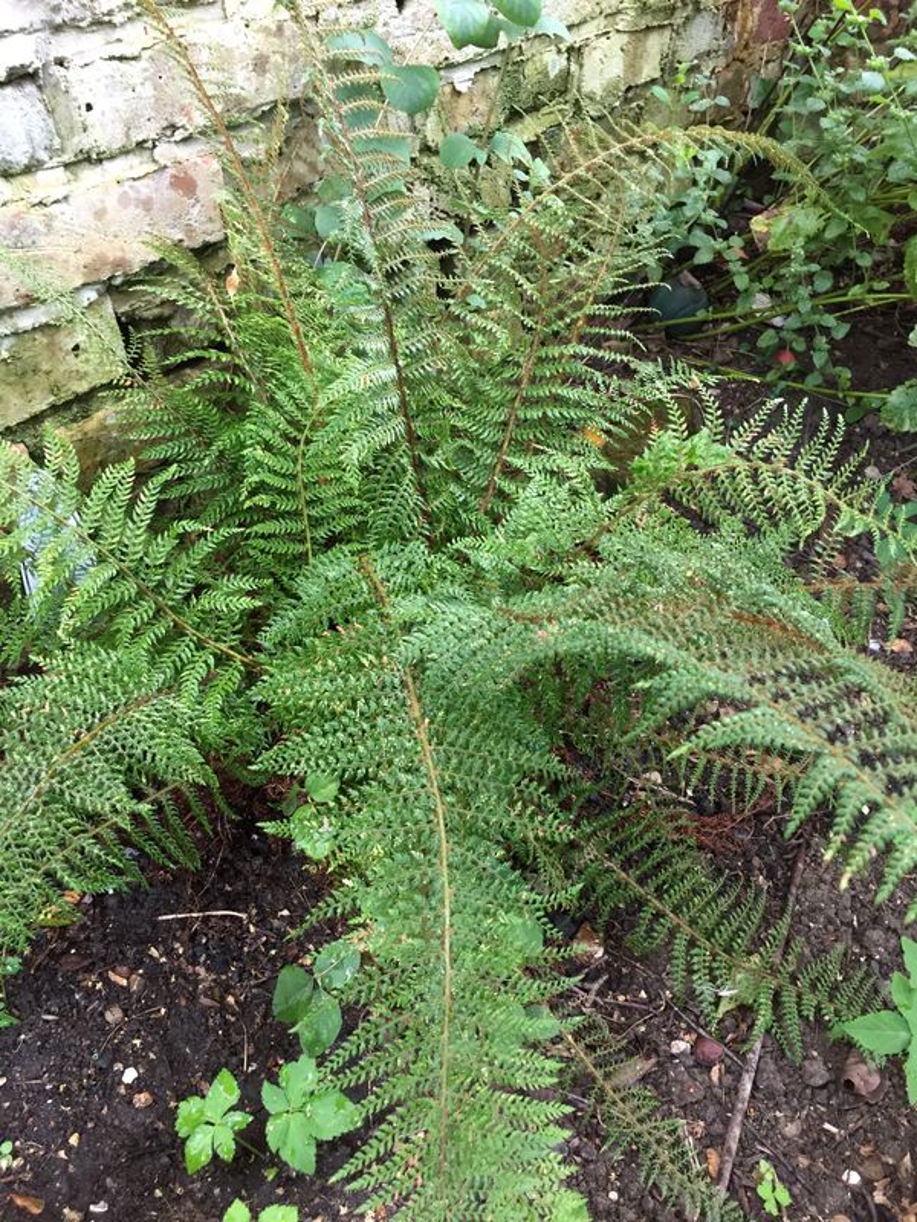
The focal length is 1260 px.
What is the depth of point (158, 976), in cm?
90.7
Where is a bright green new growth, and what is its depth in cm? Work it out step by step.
Location: (211, 1123)
Opposite edges: (191, 1173), (230, 1073)
Apparent size = sqrt((230 - 191)^2 + (1173 - 1073)^2) = 107 px
Physical size ≈ 7.0 cm
Distance from the camera = focal length * physical size / apparent size = 1260 * 7.0 / 107 = 82.4 cm
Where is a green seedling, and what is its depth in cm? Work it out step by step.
Location: (304, 1114)
Opposite edges: (303, 1057), (306, 1173)
Apparent size = sqrt((306 - 303)^2 + (1173 - 1057)^2) = 116 px
Physical size ≈ 7.4 cm
Distance from the camera = focal length * physical size / apparent size = 1260 * 7.4 / 116 = 80.4 cm
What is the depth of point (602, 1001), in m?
0.926
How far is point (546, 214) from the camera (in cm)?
93.5
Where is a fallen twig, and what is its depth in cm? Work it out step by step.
Location: (754, 1050)
Opposite edges: (720, 1190), (806, 845)
Apparent size = sqrt((806 - 720)^2 + (1190 - 845)^2) = 356 px
Physical size ≈ 24.9 cm
Distance from the camera = focal length * physical size / apparent size = 1260 * 24.9 / 356 = 88.1 cm
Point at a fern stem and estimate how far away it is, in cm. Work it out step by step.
Location: (442, 866)
Opposite edges: (364, 555), (442, 1178)
Apparent size = sqrt((442 - 364)^2 + (1178 - 555)^2) = 628 px
Physical size ≈ 38.7 cm
Distance from the camera = focal length * physical size / apparent size = 1260 * 38.7 / 628 = 77.6 cm
